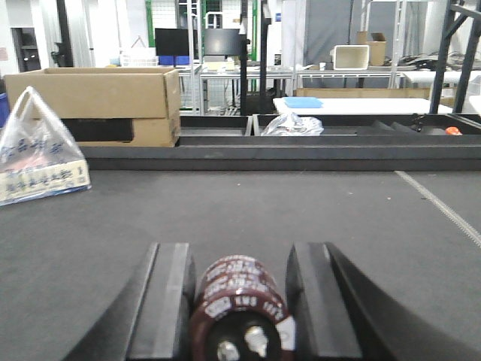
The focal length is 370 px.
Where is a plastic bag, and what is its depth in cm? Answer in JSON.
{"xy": [42, 161], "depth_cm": 91.1}
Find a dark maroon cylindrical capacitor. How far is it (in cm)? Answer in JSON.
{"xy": [241, 321], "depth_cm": 9.2}
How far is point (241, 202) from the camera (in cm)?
89.1
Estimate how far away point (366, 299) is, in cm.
8.5
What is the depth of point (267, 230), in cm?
76.8
